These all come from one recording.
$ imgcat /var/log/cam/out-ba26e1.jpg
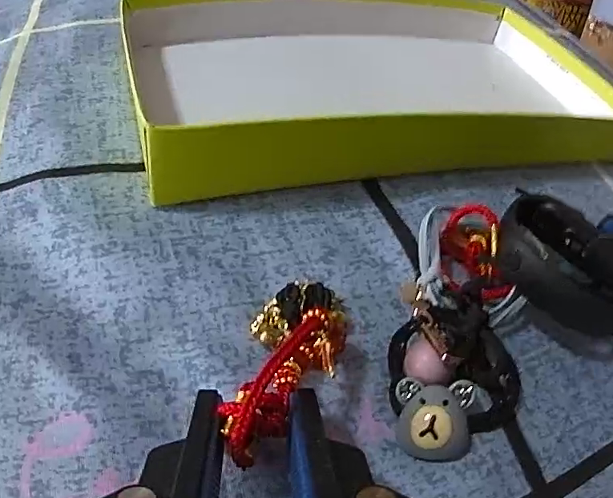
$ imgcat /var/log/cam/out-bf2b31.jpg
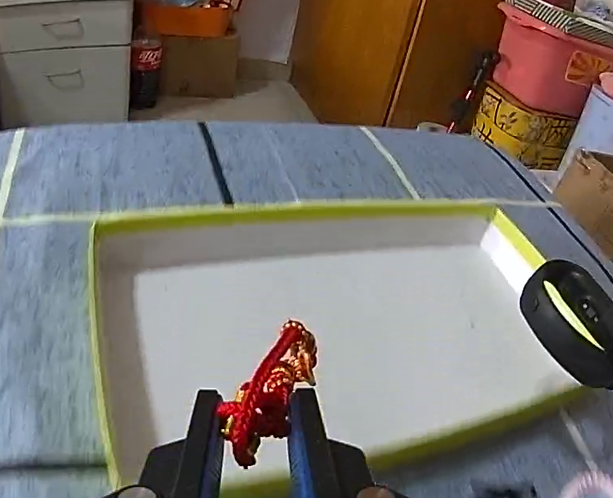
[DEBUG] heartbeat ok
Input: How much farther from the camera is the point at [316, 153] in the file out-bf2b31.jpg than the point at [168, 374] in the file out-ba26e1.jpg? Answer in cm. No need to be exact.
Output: 27 cm
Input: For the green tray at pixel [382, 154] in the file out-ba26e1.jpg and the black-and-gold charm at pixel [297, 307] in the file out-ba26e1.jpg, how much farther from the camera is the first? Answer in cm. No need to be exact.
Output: 5 cm
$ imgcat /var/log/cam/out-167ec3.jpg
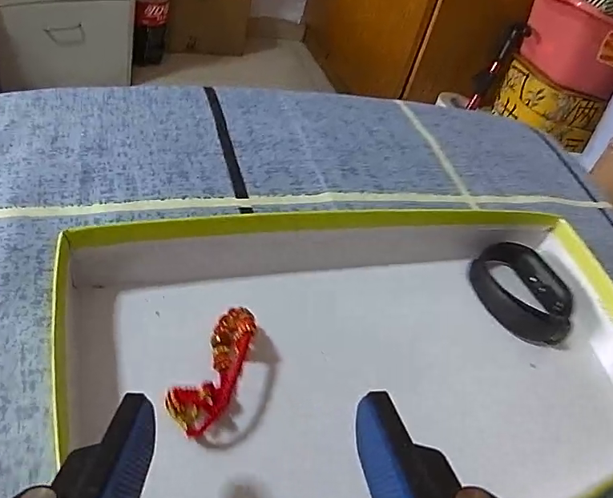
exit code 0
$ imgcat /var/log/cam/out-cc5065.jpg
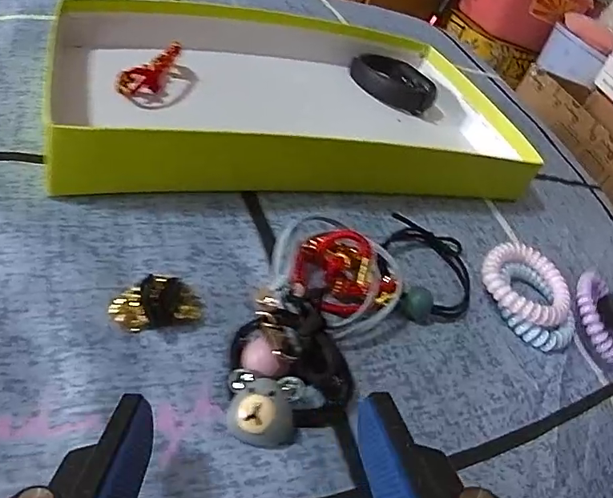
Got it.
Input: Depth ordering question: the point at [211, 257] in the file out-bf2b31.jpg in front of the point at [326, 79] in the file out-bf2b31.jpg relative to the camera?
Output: yes
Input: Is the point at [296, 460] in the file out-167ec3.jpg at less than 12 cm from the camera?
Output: no
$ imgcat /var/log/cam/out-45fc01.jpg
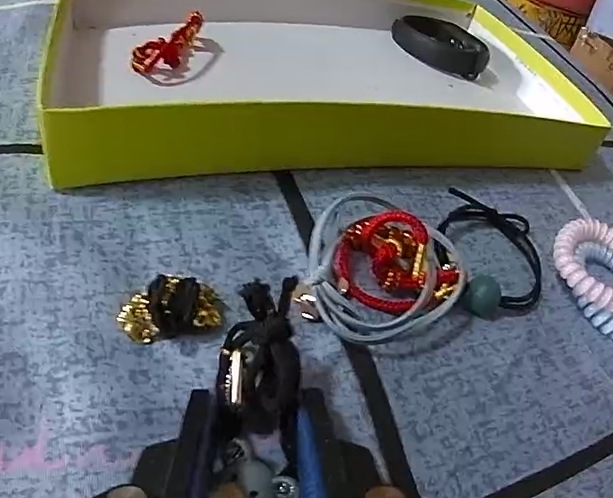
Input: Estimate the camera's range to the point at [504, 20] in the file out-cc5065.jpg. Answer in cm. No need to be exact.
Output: 102 cm
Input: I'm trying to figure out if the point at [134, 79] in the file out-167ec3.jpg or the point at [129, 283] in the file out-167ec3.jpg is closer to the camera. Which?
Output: the point at [129, 283] in the file out-167ec3.jpg
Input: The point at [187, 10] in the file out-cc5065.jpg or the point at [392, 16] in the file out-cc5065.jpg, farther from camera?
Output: the point at [392, 16] in the file out-cc5065.jpg
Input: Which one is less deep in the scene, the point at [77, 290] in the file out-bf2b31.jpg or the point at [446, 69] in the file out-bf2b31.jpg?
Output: the point at [77, 290] in the file out-bf2b31.jpg
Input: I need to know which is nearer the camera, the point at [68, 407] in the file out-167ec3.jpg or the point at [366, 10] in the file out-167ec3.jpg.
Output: the point at [68, 407] in the file out-167ec3.jpg
